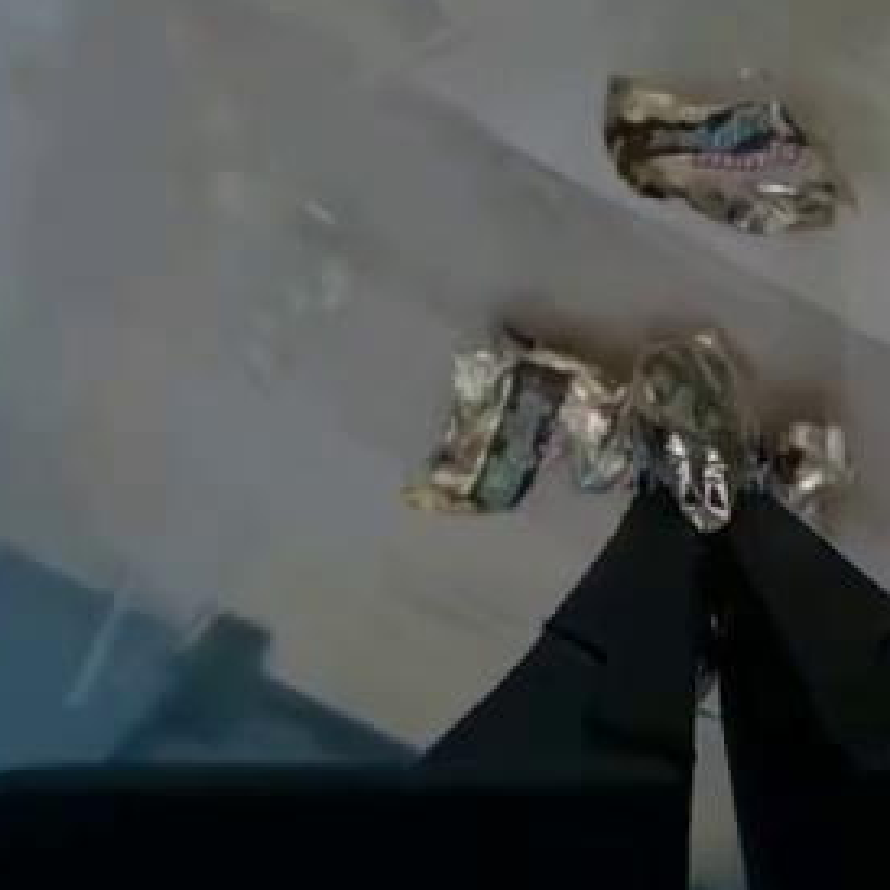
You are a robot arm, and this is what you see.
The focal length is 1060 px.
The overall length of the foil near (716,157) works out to 4.5 centimetres.
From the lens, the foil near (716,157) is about 20.5 centimetres away.
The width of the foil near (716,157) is 2.2 centimetres.
